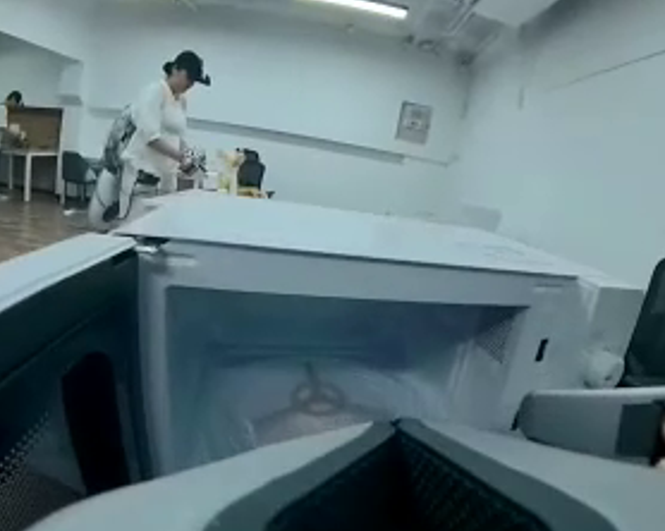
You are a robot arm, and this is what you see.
- the point at (604, 161) z distance from camera (feet): 6.4
- depth offset the point at (269, 161) relative to the point at (123, 412) (feet): 14.9
- nearer to lens (the point at (446, 498) / the point at (568, 355)): point at (446, 498)
- d(the point at (517, 92), the point at (123, 412)) (feet): 13.2
- depth of the point at (503, 142) (feet): 11.1
